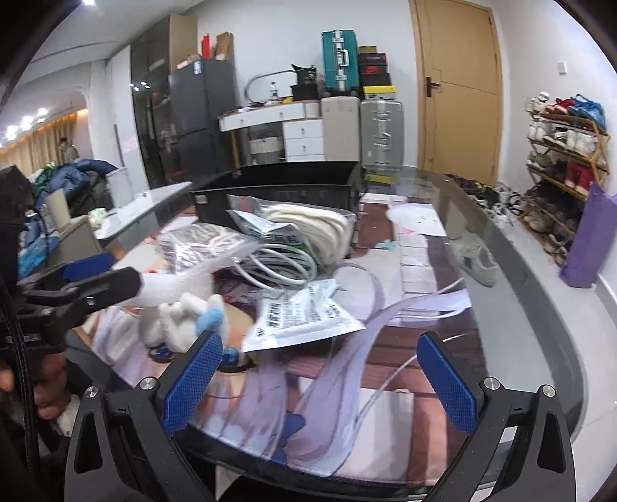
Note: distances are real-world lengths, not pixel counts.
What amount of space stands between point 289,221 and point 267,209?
0.024 metres

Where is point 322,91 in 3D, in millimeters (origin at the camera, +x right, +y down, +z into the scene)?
(22, -1491, 1611)

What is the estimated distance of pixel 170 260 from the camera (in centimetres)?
17.1

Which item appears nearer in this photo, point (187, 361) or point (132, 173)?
point (187, 361)

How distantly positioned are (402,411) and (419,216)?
0.278 meters

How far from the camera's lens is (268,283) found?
0.619 feet

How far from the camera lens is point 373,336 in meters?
0.157

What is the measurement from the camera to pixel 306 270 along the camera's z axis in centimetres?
18.5

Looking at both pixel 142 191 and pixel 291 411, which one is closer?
pixel 291 411

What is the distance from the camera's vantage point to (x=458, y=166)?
2.005 meters

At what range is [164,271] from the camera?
19.3cm

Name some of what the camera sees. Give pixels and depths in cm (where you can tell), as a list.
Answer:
- flat white printed pouch [305,312]: 15.2 cm
- blue tuft [209,319]: 13.2 cm
- coiled white cable [277,262]

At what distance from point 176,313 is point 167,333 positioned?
0.016m

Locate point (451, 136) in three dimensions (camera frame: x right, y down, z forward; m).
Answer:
(1.314, -1.315, 1.843)

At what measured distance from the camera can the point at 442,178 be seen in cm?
52.3

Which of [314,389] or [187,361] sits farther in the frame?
[314,389]

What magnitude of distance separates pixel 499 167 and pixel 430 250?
2635 millimetres

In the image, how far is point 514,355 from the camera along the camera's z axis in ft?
0.408
